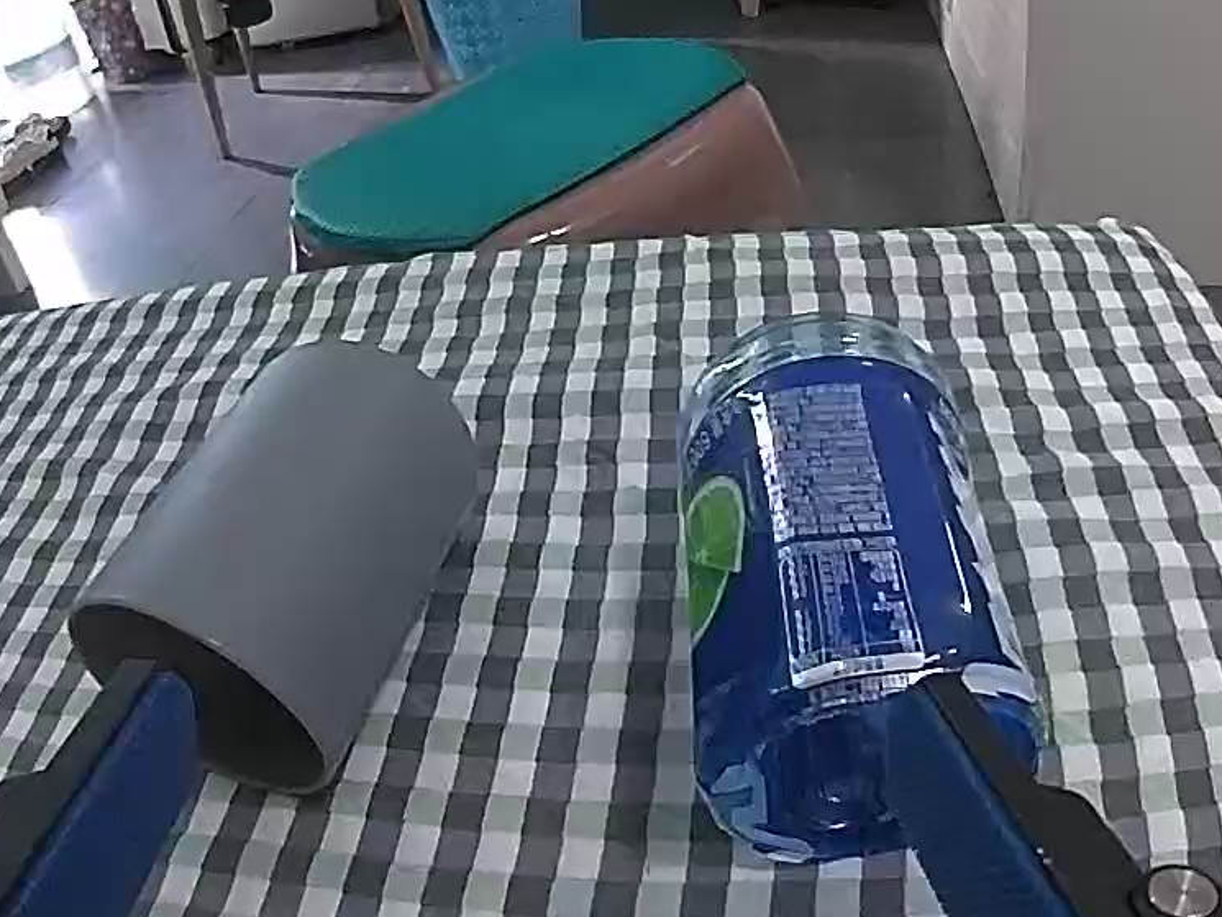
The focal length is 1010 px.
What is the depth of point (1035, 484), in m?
0.266
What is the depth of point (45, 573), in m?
0.311
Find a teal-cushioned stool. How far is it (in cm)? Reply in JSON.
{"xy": [630, 135], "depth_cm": 60.0}
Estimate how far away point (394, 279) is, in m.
0.407
